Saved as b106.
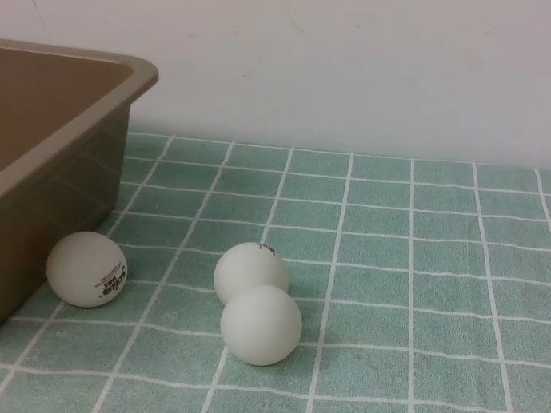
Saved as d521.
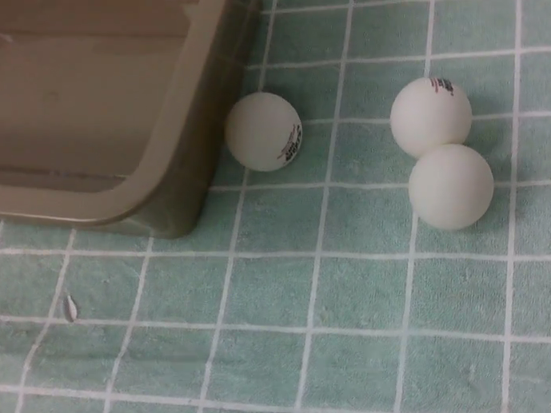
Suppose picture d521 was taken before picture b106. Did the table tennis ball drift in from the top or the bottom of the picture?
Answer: The top.
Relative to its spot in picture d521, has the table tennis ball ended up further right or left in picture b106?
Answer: Left.
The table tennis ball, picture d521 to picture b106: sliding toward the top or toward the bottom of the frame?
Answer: Toward the bottom.
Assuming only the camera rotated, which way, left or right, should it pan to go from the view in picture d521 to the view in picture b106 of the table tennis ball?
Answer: Right.
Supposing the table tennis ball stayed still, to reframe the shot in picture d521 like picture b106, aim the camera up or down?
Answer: Up.
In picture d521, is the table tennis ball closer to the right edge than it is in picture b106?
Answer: Yes.
